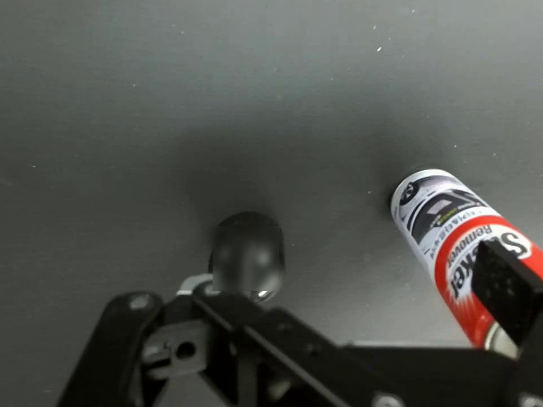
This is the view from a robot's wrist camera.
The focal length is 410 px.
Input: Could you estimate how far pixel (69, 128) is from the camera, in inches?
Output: 11.0 inches.
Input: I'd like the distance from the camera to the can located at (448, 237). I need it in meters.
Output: 0.215 meters.
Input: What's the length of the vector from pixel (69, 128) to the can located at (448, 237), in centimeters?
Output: 24.4 centimeters.
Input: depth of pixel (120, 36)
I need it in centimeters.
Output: 25.5 centimeters.
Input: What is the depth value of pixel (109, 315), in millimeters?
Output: 103 millimeters.
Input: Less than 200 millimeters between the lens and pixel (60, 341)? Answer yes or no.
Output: No.
